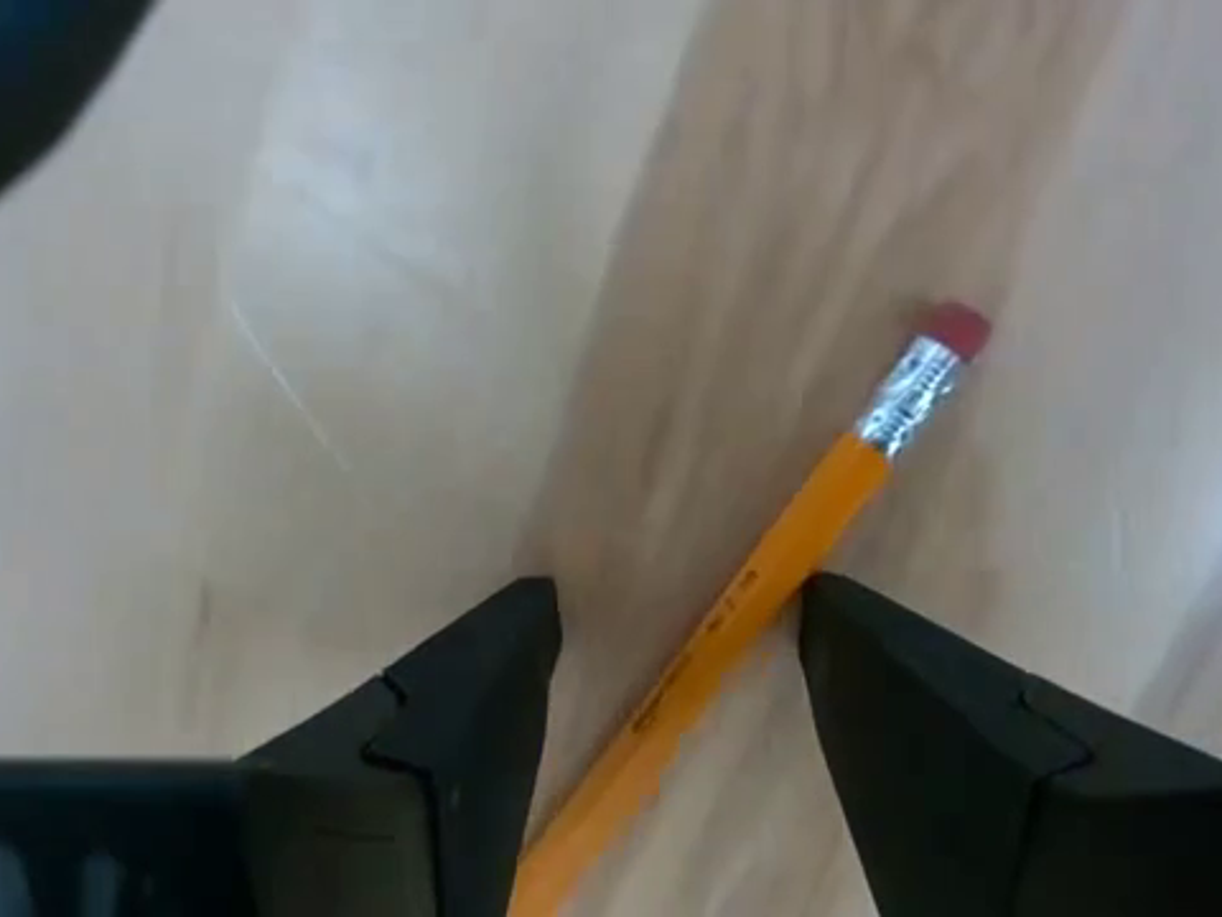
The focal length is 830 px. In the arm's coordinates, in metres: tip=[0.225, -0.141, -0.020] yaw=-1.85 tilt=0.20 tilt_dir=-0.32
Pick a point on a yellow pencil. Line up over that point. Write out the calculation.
Yellow pencil: at (803, 520)
Spot straight below the gripper: (680, 611)
Error right in the image ≈ 0.015 m
Error up in the image ≈ 0.015 m
Image right, in the arm's axes = (cos(yaw), sin(yaw)) = (cos(-1.85), sin(-1.85)) = (-0.276, -0.961)
Image up, in the arm's axes = (-sin(yaw), cos(yaw)) = (0.961, -0.276)
Move = error right × image right + error up × image up = 0.015 × (-0.276, -0.961) + 0.015 × (0.961, -0.276) = (0.010, -0.019) m
Goal = tip + move = (0.225, -0.141) + (0.010, -0.019) = (0.235, -0.160) m
Distance to move = √(0.010² + (-0.019)²) = 0.021 m
Lined up already (within 0.02 m)? 0.021 ≥ 0.02, so no
